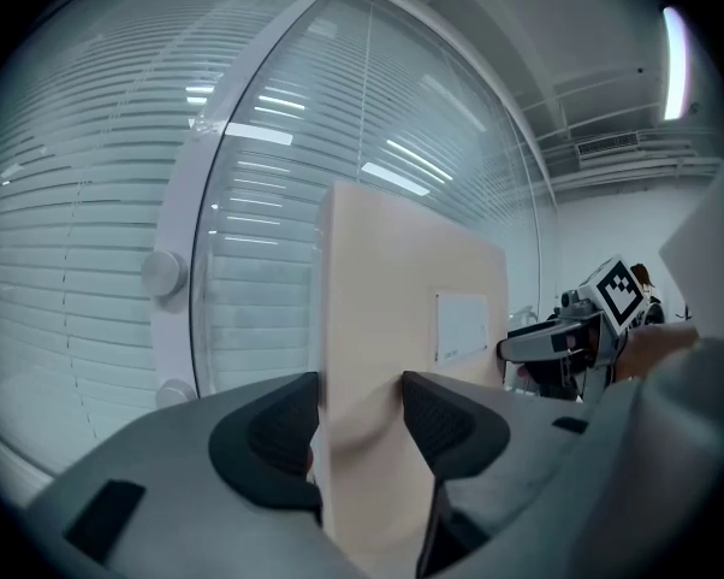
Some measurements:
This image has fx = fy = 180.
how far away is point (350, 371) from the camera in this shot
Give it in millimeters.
93 mm.

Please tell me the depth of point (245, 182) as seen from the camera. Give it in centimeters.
13.7 cm.

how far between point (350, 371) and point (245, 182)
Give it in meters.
0.181 m.

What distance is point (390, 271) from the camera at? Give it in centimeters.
10.2 cm.

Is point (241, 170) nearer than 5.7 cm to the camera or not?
No.

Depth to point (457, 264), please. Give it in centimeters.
12.2 cm.

